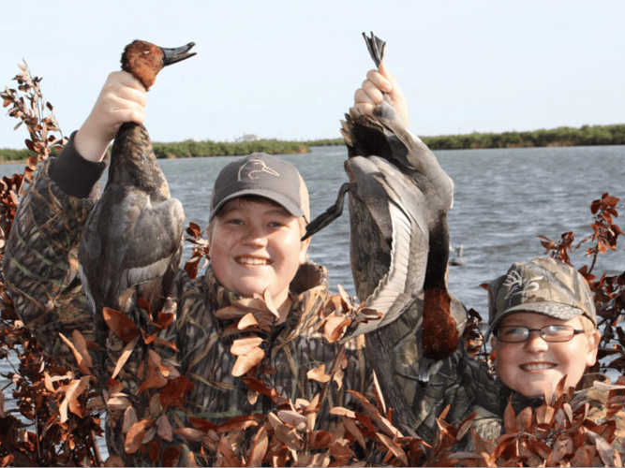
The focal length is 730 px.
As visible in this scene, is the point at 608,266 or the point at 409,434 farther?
the point at 608,266

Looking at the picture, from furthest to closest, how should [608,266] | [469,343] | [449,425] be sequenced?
[608,266] > [469,343] > [449,425]

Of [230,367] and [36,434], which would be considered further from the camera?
[36,434]

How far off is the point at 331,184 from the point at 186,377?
39.7m

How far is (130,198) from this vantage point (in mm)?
2359

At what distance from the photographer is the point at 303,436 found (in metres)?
2.09

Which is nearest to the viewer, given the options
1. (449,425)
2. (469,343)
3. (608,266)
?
(449,425)

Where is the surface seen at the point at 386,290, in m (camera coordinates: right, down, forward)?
(0.23, 0.17, 2.23)

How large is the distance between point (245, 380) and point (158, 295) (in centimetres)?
43

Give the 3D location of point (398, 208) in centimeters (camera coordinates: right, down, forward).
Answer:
(26, -8, 218)

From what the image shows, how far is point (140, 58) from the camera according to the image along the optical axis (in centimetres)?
235

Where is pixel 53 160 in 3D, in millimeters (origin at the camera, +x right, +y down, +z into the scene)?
(-903, -257, 2552)

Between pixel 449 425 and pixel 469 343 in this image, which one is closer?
pixel 449 425

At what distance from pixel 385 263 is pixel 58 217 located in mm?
1136

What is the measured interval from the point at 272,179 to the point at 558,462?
1.26 metres

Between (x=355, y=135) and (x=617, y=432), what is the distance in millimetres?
1305

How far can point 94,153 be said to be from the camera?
2415 millimetres

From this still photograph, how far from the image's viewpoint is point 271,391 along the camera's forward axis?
7.25 ft

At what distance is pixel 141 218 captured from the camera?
2337 millimetres

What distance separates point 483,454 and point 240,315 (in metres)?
0.88

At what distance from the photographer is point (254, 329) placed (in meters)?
2.44

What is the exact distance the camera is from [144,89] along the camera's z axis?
2.39 meters

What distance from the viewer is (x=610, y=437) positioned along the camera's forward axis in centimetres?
215
